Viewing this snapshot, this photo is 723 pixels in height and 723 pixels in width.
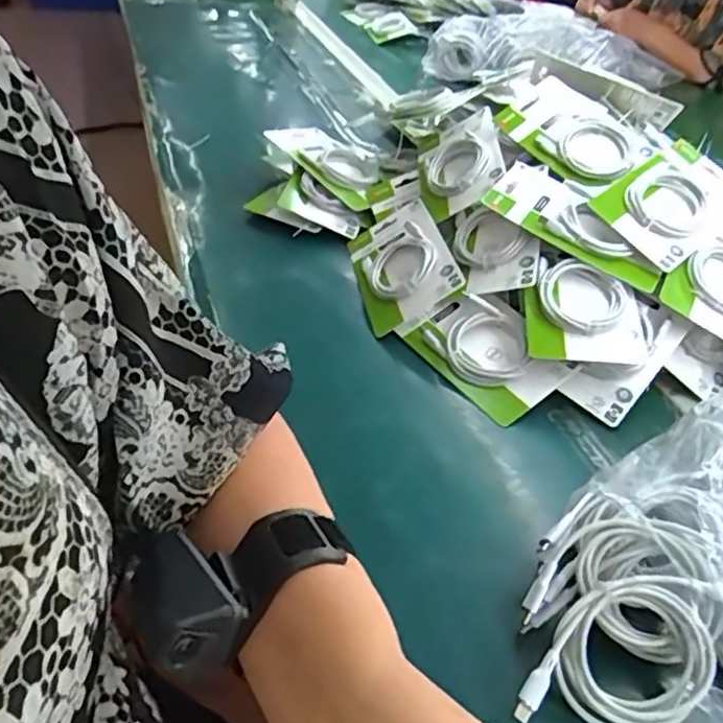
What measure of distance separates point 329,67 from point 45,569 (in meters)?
1.270

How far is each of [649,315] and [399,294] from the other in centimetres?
24.1

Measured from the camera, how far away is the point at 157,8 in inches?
67.94

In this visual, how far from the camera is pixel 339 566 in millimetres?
281

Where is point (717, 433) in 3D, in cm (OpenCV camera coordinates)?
(24.9, 5.0, 45.4)

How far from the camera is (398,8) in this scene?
5.278 ft

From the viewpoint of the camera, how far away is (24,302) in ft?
0.717

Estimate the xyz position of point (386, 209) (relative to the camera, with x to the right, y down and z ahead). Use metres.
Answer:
(0.030, -0.182, 0.773)

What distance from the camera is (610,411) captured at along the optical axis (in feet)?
1.894

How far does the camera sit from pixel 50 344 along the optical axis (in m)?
0.232

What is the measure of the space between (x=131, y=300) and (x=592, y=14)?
68.00 inches

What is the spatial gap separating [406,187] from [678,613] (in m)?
0.550

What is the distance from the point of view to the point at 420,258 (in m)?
0.664

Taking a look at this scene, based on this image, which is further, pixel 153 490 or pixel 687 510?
pixel 687 510

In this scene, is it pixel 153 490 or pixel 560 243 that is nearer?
pixel 153 490

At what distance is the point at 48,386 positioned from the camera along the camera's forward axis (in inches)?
9.31

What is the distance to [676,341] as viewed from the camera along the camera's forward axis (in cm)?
60.4

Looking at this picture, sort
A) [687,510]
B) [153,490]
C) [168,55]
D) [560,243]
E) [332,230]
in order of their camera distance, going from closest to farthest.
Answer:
[153,490], [687,510], [560,243], [332,230], [168,55]

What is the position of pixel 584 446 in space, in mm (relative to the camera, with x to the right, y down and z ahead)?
(189, 72, 553)

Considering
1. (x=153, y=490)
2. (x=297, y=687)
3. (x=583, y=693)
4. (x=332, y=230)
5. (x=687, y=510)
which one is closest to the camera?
(x=297, y=687)

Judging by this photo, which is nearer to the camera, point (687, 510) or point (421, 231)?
point (687, 510)

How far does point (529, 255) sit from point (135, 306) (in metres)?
0.441

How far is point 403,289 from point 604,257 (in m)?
0.194
